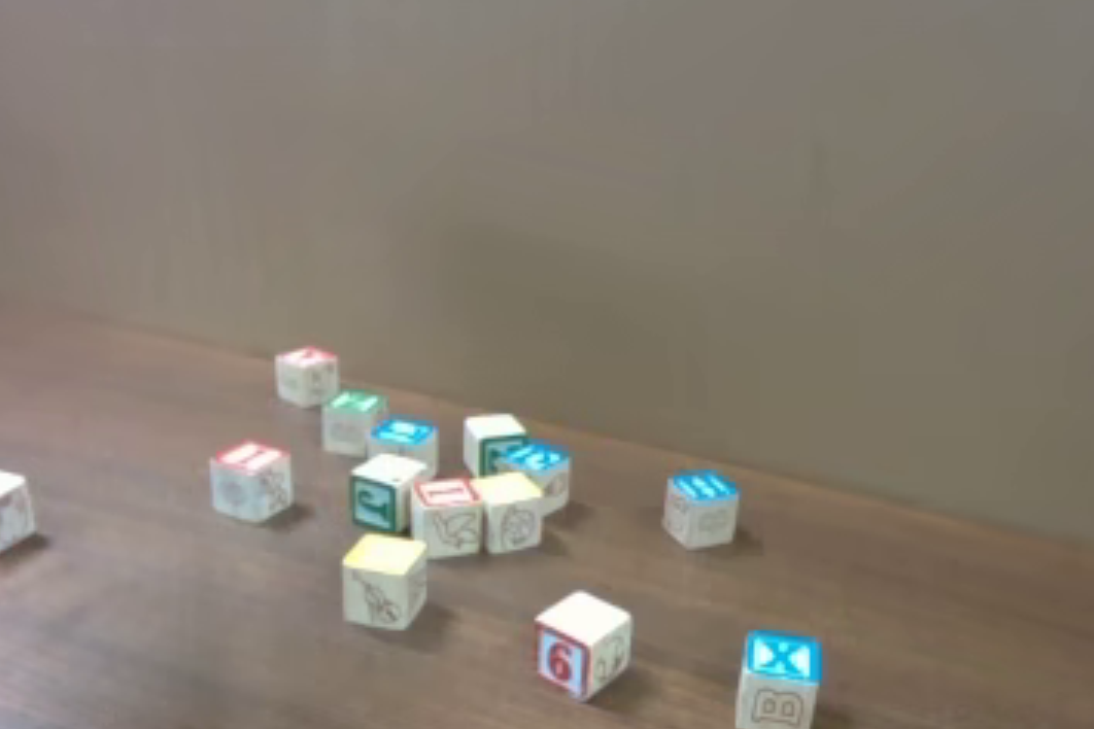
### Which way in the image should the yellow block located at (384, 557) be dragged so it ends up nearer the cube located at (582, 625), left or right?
right

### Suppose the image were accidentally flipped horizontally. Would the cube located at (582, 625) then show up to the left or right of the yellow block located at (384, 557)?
left

